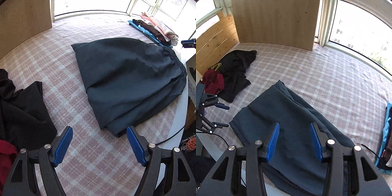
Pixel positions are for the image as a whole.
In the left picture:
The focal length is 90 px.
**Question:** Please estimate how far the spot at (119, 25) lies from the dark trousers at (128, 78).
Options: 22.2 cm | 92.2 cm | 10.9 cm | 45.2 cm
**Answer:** 45.2 cm

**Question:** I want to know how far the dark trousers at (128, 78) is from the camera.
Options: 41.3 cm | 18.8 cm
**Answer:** 18.8 cm

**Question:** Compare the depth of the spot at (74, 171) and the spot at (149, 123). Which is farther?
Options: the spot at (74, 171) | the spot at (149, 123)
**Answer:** the spot at (149, 123)

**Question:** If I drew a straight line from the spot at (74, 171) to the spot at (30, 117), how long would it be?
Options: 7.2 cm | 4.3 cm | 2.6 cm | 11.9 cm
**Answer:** 11.9 cm

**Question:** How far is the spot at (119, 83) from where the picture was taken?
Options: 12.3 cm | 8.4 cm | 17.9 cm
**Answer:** 17.9 cm

